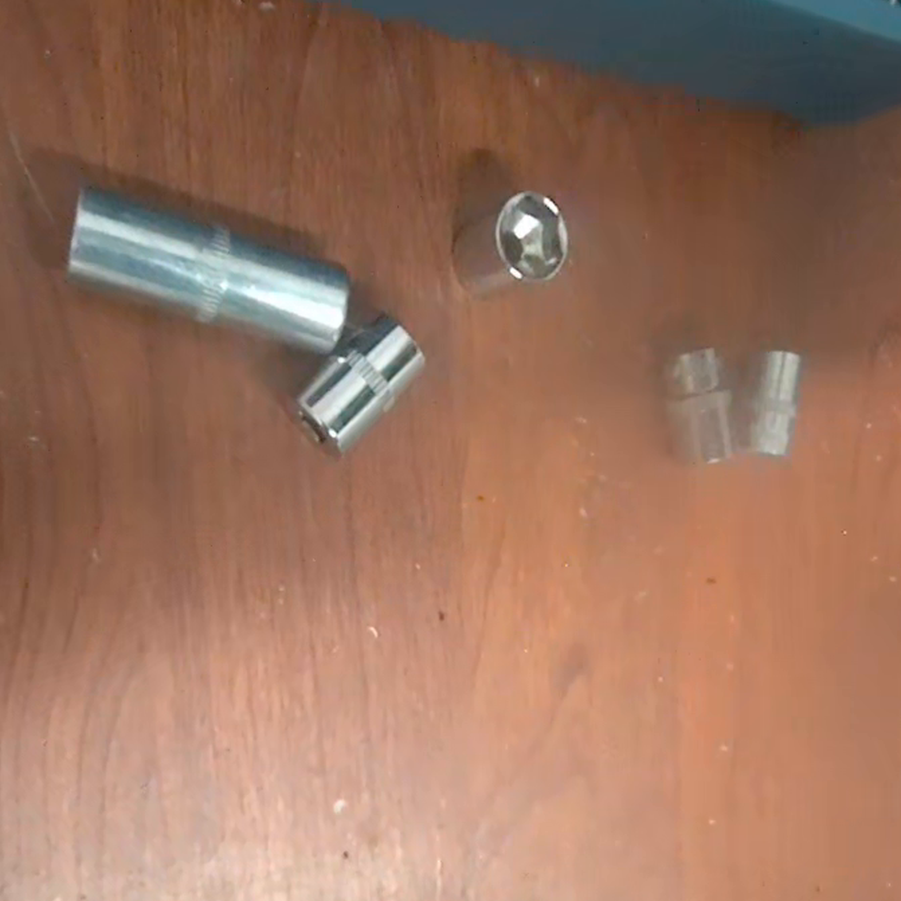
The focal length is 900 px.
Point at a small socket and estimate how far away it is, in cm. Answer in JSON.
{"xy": [696, 382], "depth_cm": 21.5}
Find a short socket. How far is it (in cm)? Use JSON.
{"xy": [373, 364], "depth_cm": 17.5}
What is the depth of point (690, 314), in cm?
22.7
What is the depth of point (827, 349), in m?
0.248
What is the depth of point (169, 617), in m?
0.175
